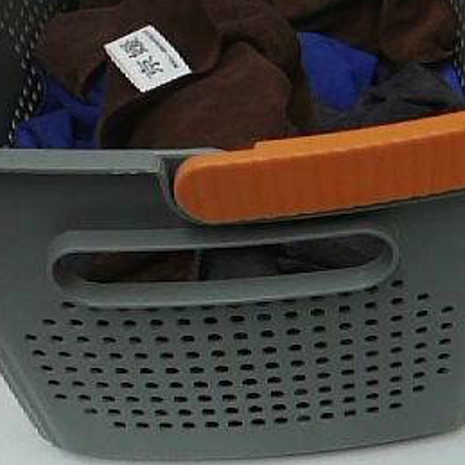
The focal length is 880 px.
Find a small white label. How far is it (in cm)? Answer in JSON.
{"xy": [144, 54], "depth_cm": 41.4}
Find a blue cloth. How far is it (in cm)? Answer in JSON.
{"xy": [65, 121], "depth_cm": 46.8}
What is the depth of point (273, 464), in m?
0.427
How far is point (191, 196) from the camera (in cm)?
27.5
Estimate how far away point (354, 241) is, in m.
0.329
